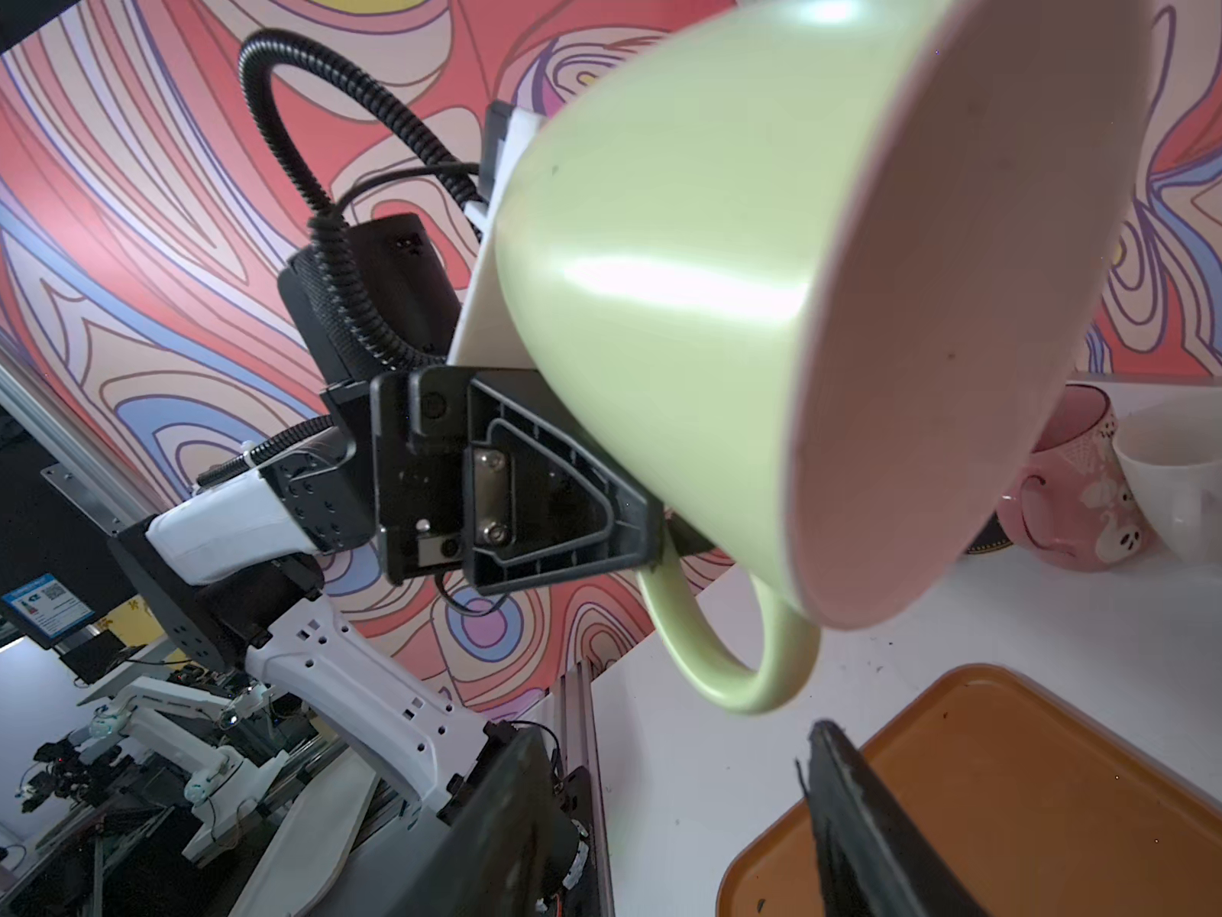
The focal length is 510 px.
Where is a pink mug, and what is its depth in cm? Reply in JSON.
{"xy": [1078, 491], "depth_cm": 38.1}
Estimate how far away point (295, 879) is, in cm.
73.3
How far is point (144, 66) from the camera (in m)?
0.56
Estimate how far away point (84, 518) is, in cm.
62.9
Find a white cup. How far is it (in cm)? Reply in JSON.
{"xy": [1204, 476], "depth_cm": 31.0}
